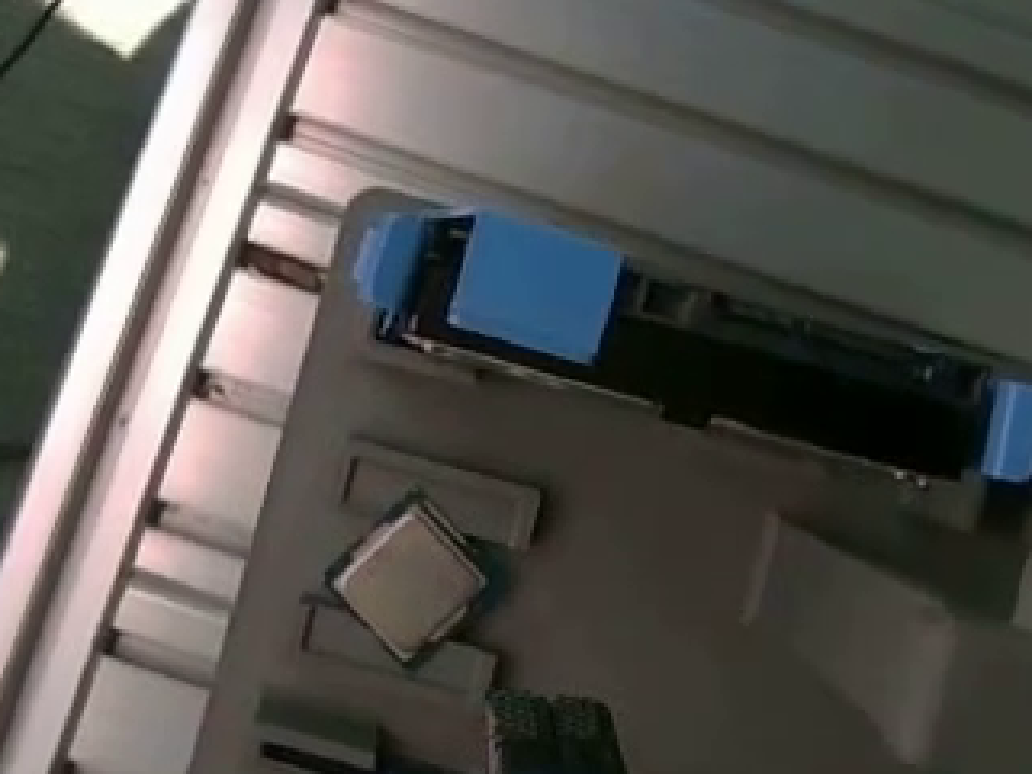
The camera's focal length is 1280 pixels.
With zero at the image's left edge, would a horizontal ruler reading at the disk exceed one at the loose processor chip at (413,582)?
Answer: Yes.
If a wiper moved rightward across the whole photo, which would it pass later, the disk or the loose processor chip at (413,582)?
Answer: The disk.
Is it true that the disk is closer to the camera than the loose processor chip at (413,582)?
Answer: Yes.
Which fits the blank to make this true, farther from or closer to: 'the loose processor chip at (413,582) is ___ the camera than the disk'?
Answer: Farther from.
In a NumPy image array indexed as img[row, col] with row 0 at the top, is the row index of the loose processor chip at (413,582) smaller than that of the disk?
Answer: No.
